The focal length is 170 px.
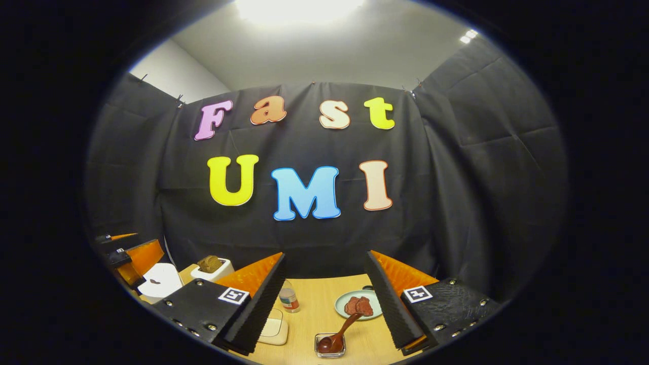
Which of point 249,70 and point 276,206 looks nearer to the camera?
point 276,206

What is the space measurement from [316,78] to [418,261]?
273.6cm

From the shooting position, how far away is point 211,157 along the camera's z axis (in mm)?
802

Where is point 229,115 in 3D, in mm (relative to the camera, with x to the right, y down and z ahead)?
(-645, -525, 857)

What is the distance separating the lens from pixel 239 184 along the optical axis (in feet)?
2.657

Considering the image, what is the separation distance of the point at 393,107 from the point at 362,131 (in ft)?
1.308

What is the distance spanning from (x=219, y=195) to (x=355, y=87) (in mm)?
1279

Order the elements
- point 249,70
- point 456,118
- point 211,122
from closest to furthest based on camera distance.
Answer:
point 456,118 < point 211,122 < point 249,70

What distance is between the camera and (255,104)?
90.0 centimetres

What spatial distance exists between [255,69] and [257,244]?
8.013ft

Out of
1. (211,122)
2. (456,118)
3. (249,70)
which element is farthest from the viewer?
(249,70)

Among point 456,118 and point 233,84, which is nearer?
point 456,118

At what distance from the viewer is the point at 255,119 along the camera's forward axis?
0.877 metres

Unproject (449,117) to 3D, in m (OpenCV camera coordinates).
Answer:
(0.771, -0.483, 0.718)

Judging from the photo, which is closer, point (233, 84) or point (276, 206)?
point (276, 206)

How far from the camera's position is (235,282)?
8.0 cm

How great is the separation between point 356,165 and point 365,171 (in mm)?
65

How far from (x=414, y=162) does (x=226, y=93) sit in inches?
56.43

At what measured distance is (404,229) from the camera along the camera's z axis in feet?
2.769

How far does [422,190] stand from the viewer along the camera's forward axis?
864mm

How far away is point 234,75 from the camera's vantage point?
61.54 inches

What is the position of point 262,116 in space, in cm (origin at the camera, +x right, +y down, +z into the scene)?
(-39.7, -48.7, 88.8)

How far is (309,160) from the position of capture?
34.95 inches
